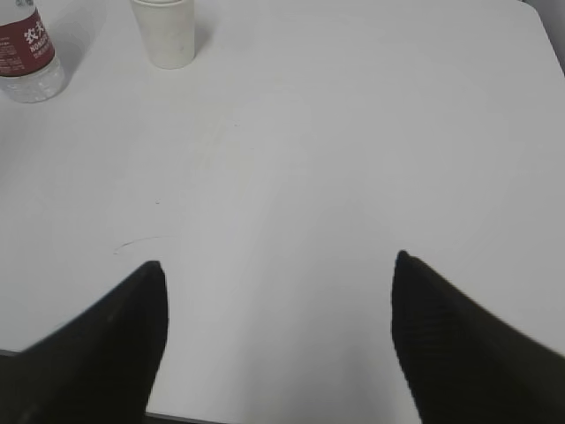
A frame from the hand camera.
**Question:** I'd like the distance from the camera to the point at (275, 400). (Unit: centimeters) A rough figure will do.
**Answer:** That's 30cm.

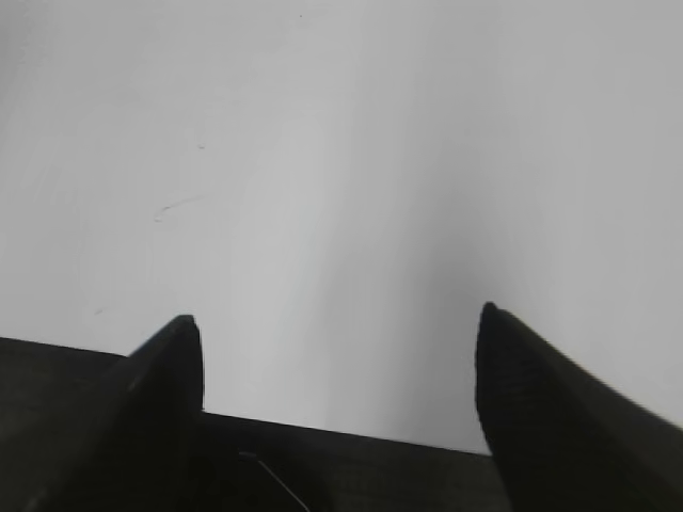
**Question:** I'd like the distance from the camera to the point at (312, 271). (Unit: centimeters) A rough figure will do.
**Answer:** That's 34cm.

